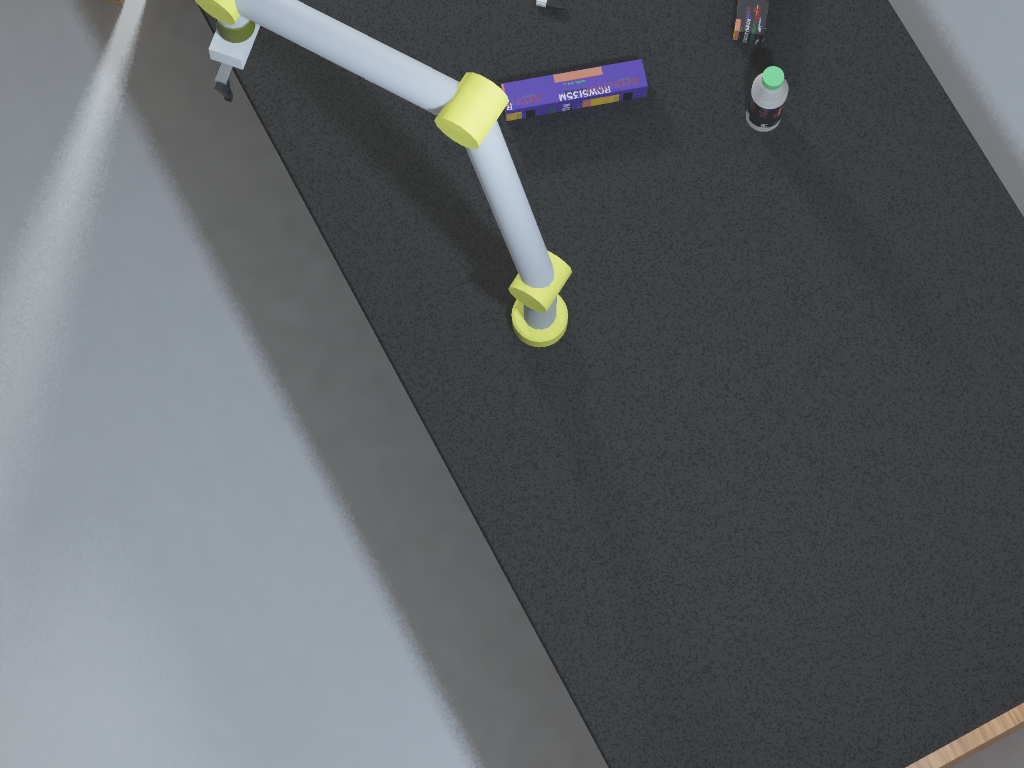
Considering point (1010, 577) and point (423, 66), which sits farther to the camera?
point (1010, 577)

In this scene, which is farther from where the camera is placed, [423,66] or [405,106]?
[405,106]

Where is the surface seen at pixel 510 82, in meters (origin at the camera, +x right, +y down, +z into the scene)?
(-0.002, -0.433, 3.355)

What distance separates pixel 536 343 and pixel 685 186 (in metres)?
0.323

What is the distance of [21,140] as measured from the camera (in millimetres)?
4146

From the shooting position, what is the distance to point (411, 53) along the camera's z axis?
3411mm

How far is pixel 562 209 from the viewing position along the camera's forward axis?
3.346 metres

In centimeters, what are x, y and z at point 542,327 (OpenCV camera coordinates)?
(4.2, -7.9, 325.2)

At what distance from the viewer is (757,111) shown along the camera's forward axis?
10.868 feet

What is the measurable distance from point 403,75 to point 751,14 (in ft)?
2.851

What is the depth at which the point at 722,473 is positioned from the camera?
10.636 feet

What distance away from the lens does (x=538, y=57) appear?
3.408 metres

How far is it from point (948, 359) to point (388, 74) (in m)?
1.018

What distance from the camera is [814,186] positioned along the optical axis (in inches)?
131.96

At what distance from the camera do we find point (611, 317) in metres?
3.303

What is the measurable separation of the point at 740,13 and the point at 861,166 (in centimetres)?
28.3
